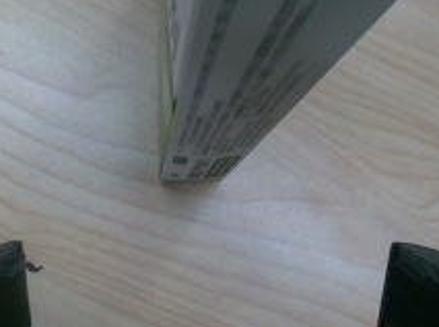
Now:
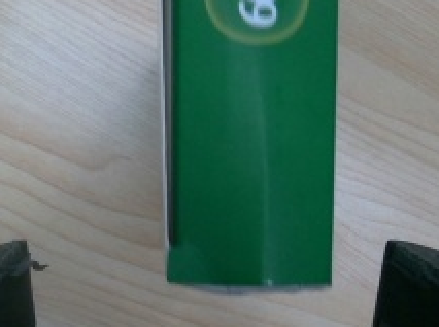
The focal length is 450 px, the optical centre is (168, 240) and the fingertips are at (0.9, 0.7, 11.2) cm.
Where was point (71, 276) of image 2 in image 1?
[56, 217]
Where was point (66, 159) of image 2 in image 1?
[52, 87]
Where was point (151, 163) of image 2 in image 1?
[147, 91]
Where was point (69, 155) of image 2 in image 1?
[54, 83]
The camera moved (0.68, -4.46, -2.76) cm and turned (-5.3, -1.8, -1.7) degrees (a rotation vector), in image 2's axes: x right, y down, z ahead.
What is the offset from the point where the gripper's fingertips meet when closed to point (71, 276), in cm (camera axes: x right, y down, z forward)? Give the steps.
In image 1: (56, 217)
Lens distortion: small
Corrected for the turn = (56, 217) rotated by (5.3, 1.8, 1.7) degrees = (71, 172)
Shift in y = 172 - 276 = -104 px
Pixels from centre = 172 - 240 = -68 px
Depth = (focal length * move down - pixels from centre * move ahead) / shift = (450 * (-4.46) - (-68) * (-2.76)) / (-104) = (-2007 - 187.68) / (-104) = -2194.68 / (-104) = 21.1 cm
Right of the camera = (x - centre x) * depth / focal length = (71 - 168) * 21.1 / 450 = -4.5 cm
Down from the camera = (y - centre y) * depth / focal length = (276 - 240) * 21.1 / 450 = 1.7 cm
From the fingertips = (right, down, depth) - fingertips = (-4.5, 1.7, 21.1) - (0.9, 0.7, 11.2) = (-5.4, 1.0, 9.9) cm
Between the fingers? no
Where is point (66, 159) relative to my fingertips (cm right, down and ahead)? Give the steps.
In image 1: (52, 87)
Lens distortion: small
Corrected for the turn = (52, 87) rotated by (5.3, 1.8, 1.7) degrees = (68, 37)
Shift in y = 37 - 159 = -122 px
Pixels from centre = 37 - 240 = -203 px
Depth = (focal length * move down - pixels from centre * move ahead) / shift = (450 * (-4.46) - (-203) * (-2.76)) / (-122) = (-2007 - 560.28) / (-122) = -2567.28 / (-122) = 21.0 cm
Right of the camera = (x - centre x) * depth / focal length = (66 - 168) * 21.0 / 450 = -4.8 cm
Down from the camera = (y - centre y) * depth / focal length = (159 - 240) * 21.0 / 450 = -3.8 cm
From the fingertips = (right, down, depth) - fingertips = (-4.8, -3.8, 21.0) - (0.9, 0.7, 11.2) = (-5.7, -4.5, 9.8) cm
Between the fingers? no
